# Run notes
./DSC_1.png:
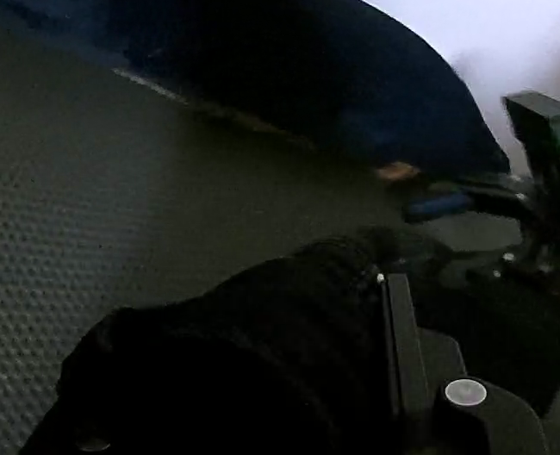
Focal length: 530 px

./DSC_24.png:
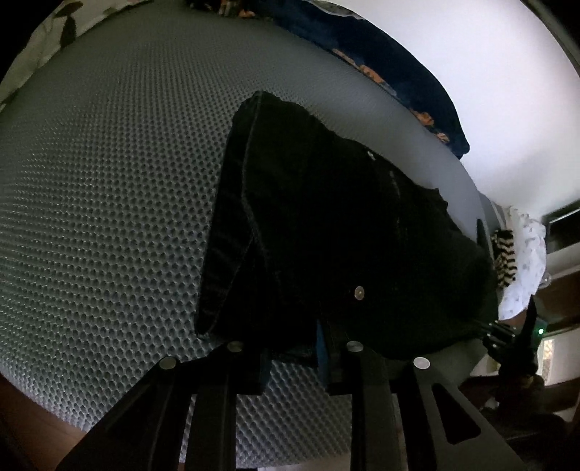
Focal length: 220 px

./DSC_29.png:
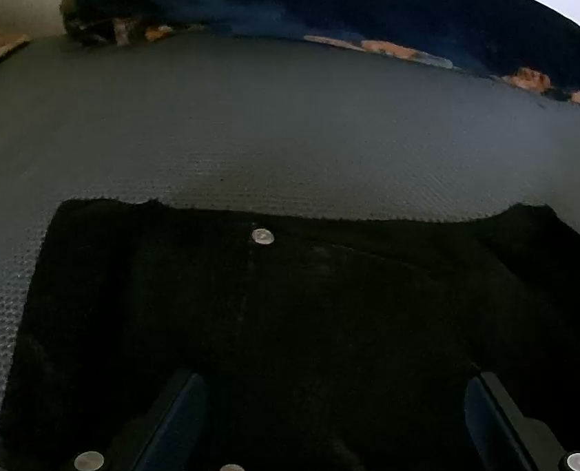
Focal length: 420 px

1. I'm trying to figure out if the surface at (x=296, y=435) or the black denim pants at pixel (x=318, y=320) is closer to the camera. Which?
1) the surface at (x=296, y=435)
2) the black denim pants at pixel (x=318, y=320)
1)
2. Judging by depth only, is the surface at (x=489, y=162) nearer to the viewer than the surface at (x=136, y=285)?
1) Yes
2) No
2)
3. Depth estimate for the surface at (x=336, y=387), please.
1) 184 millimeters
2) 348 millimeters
1)
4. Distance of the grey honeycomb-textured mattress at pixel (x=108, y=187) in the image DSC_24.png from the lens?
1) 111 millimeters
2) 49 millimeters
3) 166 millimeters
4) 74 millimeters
1)
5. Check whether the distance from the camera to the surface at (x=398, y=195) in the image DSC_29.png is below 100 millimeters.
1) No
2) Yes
1)
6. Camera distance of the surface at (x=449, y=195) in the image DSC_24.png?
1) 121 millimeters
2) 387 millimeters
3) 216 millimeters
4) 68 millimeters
2)
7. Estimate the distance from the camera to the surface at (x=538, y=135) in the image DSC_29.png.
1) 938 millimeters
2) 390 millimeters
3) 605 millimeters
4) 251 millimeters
2)
